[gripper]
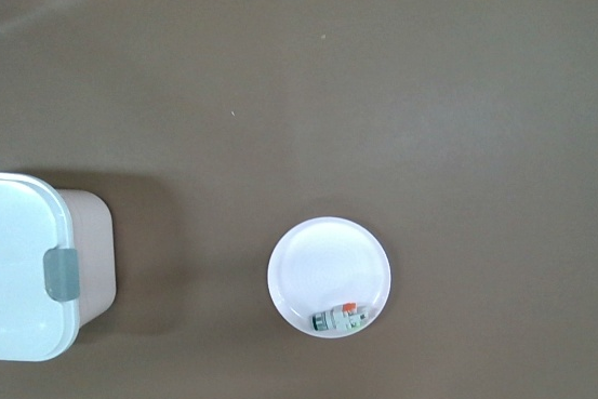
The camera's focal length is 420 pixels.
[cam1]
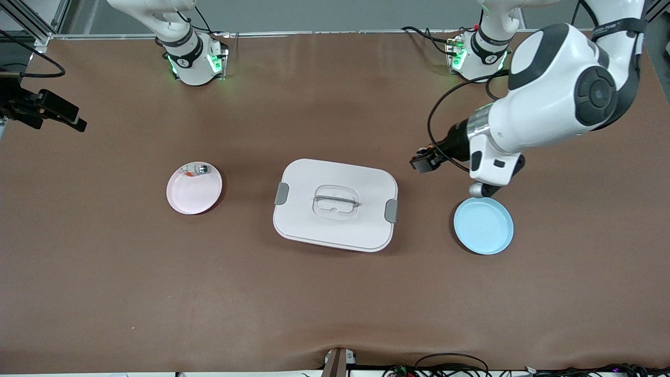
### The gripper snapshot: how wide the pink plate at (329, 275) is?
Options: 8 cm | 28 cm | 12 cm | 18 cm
18 cm

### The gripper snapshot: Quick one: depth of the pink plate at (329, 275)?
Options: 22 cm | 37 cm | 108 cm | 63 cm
63 cm

